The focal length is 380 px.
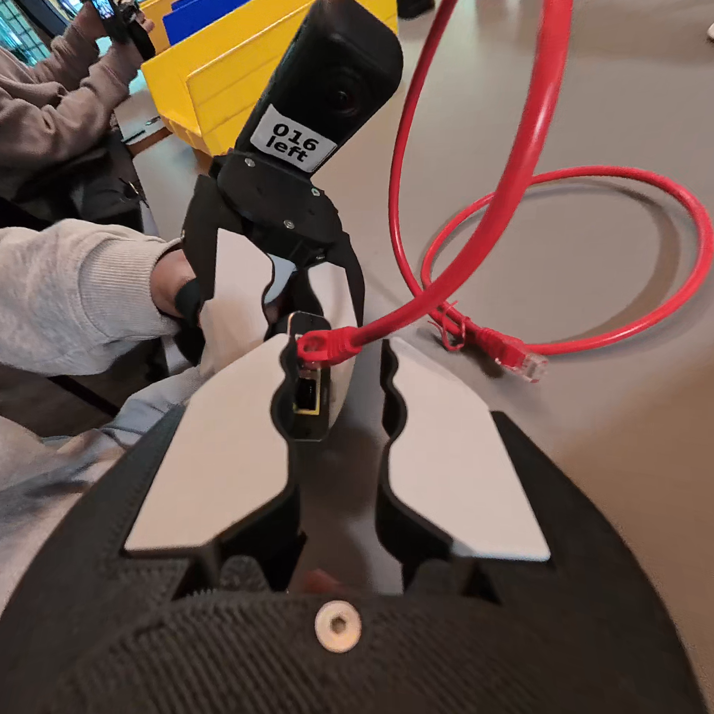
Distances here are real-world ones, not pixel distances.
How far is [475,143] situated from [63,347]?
1.261 ft

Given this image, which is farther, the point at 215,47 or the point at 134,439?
the point at 215,47

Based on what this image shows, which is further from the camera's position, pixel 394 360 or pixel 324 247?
pixel 324 247

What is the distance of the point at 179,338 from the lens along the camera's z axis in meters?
0.23

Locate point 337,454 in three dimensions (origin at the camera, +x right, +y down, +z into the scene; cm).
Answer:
(-1.1, 5.2, 20.2)

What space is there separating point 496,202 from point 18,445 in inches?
11.68

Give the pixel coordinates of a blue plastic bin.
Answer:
(230, 0)

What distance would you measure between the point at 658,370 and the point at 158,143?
2.424 feet

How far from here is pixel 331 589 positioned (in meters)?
0.16

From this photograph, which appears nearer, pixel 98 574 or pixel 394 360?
pixel 98 574

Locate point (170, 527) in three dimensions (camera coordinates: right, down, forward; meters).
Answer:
(-0.033, 0.030, 0.065)

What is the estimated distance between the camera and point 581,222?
9.87 inches

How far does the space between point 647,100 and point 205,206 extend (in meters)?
0.35

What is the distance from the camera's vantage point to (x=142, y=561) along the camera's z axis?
0.196 feet

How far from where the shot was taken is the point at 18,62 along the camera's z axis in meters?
0.88

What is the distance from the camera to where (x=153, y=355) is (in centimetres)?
134.1

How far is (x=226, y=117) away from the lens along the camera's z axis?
16.41 inches

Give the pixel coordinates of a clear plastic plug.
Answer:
(528, 367)

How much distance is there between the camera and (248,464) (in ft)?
0.25
